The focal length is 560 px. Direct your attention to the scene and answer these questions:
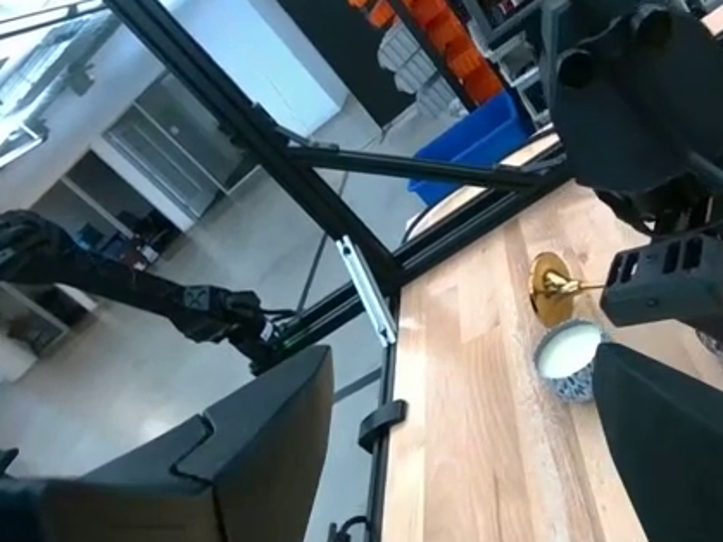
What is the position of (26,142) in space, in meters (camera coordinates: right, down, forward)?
(-2.698, -1.042, 4.729)

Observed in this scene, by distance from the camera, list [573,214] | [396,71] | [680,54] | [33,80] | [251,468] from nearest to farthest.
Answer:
[251,468]
[680,54]
[573,214]
[396,71]
[33,80]

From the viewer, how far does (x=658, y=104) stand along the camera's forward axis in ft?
0.600

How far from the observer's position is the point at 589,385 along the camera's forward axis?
1.267 ft

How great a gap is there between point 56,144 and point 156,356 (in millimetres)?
2018

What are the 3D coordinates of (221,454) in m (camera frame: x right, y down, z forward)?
(-0.016, 0.021, 0.065)

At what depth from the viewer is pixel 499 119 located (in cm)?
233.7

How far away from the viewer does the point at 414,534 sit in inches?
16.98

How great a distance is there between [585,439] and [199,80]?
1.745 feet

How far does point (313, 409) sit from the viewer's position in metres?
0.091

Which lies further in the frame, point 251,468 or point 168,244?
point 168,244

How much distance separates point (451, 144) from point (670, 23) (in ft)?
7.874

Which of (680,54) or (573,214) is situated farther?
(573,214)

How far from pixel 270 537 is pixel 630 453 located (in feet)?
0.188

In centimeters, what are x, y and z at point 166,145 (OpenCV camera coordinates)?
(-165.5, -107.2, 492.2)

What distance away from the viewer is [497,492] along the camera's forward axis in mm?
402

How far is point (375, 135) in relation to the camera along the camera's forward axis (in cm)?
467.8

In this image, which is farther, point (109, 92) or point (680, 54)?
point (109, 92)

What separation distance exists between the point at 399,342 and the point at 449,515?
258 mm

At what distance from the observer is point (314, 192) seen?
69.4cm

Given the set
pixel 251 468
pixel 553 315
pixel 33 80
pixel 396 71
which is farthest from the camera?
pixel 33 80

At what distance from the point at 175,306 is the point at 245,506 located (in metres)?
0.760

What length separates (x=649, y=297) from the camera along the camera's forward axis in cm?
24.3
